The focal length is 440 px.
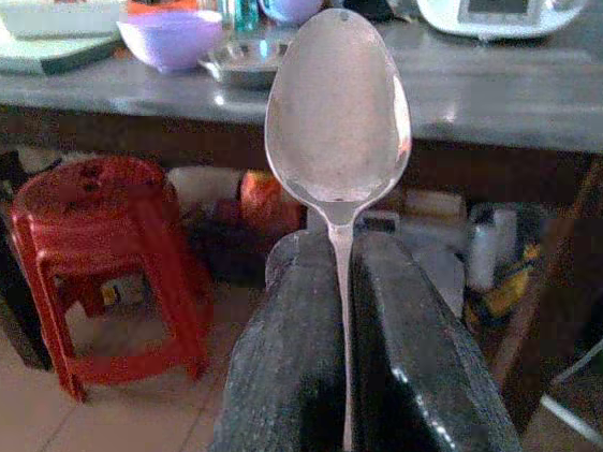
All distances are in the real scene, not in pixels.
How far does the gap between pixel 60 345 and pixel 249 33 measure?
72.8cm

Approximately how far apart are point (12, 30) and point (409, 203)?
0.855m

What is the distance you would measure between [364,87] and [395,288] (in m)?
0.070

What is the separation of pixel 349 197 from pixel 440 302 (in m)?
0.053

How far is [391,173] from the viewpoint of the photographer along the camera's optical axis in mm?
120

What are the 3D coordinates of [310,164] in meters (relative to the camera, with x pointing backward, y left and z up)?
(-0.122, -0.003, 0.017)

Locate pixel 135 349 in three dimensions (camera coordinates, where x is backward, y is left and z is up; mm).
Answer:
(-1103, 424, -315)

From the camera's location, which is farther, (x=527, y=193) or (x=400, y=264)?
(x=527, y=193)

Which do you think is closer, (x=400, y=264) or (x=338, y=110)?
(x=400, y=264)

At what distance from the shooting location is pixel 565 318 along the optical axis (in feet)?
1.784

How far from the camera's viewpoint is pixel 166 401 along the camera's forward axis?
984 millimetres

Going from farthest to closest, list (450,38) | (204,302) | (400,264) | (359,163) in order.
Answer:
(204,302) → (450,38) → (359,163) → (400,264)

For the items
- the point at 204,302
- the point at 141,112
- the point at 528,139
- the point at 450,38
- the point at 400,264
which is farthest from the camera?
the point at 204,302

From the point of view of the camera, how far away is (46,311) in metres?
0.850

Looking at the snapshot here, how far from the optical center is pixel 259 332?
0.065 metres

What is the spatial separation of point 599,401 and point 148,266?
1.014 m

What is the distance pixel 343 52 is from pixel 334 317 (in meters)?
0.084

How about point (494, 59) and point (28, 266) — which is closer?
point (494, 59)

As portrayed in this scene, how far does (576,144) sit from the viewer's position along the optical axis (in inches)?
15.95

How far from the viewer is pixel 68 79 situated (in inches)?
22.78

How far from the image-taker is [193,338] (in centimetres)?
96.9

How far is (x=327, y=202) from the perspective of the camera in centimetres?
11.9

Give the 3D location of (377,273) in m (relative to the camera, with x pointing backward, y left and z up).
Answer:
(-0.076, -0.013, -0.008)
